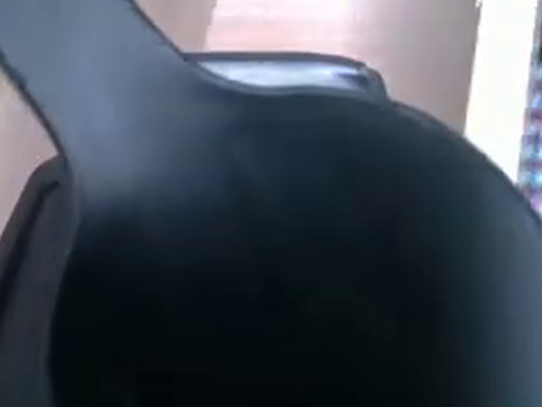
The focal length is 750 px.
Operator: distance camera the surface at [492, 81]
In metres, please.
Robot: 0.396 metres
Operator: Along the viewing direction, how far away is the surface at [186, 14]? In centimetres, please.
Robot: 63.5 centimetres
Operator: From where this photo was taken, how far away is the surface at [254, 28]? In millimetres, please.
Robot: 675 millimetres
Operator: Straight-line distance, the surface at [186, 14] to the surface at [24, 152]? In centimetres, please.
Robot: 25.0 centimetres
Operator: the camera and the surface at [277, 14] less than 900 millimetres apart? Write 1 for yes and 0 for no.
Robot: 1
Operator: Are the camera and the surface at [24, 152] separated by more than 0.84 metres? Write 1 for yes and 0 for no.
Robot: 0
